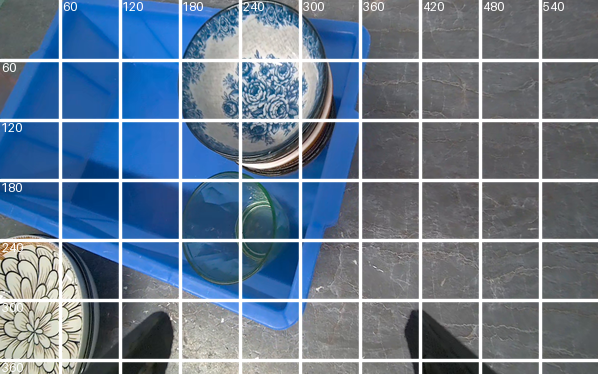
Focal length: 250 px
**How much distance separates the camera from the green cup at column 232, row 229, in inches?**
11.1 inches, roughly.

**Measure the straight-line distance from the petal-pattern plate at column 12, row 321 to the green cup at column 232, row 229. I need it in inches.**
approx 11.8 inches

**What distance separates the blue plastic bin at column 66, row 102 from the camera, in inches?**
The depth is 11.9 inches.

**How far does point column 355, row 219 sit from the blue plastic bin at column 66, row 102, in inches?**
Looks like 15.0 inches.

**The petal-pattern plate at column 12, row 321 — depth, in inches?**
I'd estimate 11.5 inches.

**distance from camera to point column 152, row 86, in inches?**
I'd say 13.9 inches.

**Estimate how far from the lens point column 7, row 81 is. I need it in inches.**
Maybe 16.3 inches.

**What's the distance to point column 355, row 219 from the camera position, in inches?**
Approximately 11.0 inches.

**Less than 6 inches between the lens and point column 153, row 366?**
yes

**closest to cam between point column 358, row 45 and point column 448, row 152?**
That would be point column 358, row 45.

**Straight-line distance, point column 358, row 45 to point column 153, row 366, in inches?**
Estimated: 9.4 inches.

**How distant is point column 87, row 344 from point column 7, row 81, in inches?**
My estimate is 18.4 inches.

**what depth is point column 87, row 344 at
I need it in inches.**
That's 9.8 inches.

